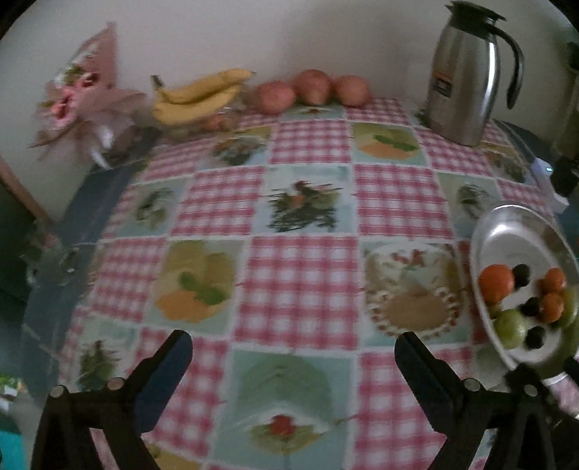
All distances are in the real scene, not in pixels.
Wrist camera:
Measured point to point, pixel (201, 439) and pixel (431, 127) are 0.564 m apart.
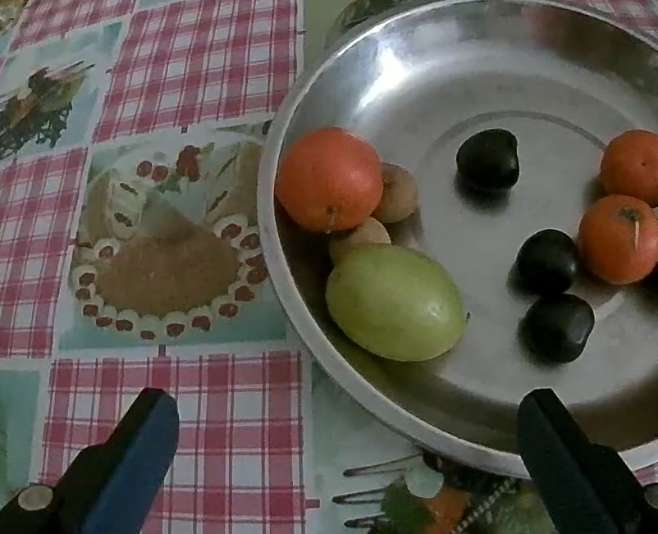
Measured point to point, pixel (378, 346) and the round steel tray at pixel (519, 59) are 0.178 m apart.
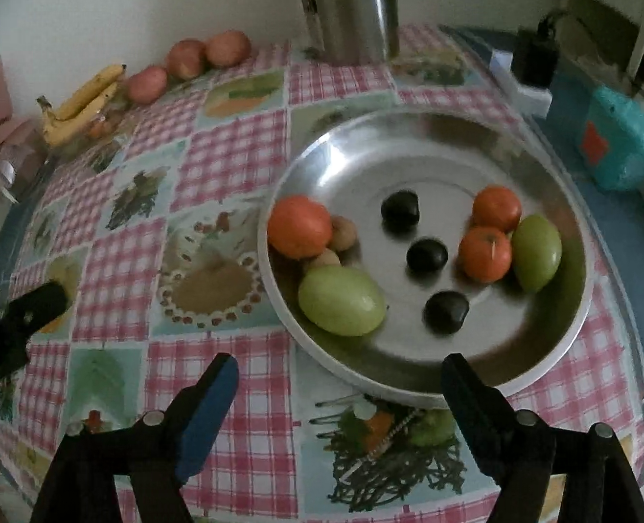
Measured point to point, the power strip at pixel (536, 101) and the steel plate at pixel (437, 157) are 0.166 m apart.
